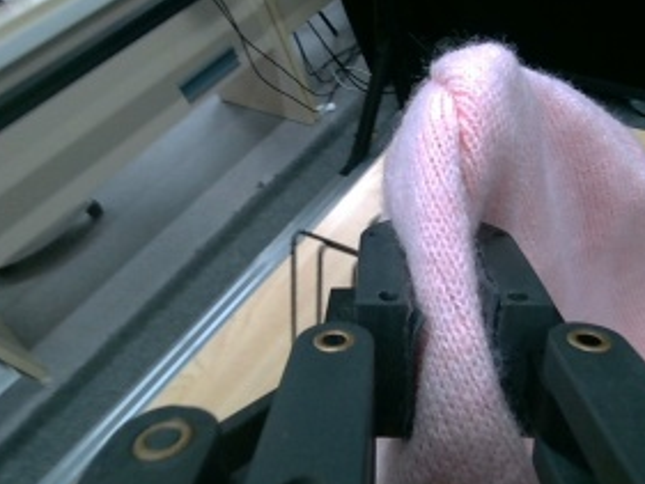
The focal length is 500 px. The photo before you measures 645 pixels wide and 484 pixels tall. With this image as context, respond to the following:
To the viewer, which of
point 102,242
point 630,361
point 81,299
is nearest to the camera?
point 630,361

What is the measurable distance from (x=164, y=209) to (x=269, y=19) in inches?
28.45

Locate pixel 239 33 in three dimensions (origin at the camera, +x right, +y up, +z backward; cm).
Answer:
(-24.2, 62.4, -151.4)

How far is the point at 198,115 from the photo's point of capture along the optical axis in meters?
2.124

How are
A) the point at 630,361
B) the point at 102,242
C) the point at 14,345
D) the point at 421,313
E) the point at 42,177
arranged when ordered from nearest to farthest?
the point at 630,361
the point at 421,313
the point at 42,177
the point at 14,345
the point at 102,242

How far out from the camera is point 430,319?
83 mm

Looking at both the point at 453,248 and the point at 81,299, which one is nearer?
the point at 453,248

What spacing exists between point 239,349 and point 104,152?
1032 millimetres

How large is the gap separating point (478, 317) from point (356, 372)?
2.8 centimetres

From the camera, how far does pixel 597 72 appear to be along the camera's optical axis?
1.360m

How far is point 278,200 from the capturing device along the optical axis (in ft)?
5.269

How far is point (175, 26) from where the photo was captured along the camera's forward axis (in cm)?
138.1

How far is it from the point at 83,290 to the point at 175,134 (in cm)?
74.9

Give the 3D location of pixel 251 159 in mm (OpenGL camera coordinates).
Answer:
(-244, 292, -1796)

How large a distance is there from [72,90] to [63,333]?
70.0cm

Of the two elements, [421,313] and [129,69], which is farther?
[129,69]

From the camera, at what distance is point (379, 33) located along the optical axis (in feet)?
4.738

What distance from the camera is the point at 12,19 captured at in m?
1.131

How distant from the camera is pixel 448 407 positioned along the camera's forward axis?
0.079 meters

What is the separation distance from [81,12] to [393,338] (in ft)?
4.410

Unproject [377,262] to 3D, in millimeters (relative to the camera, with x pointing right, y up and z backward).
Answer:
(10, -4, -91)

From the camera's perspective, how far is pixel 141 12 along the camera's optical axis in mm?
972

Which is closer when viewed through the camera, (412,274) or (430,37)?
(412,274)
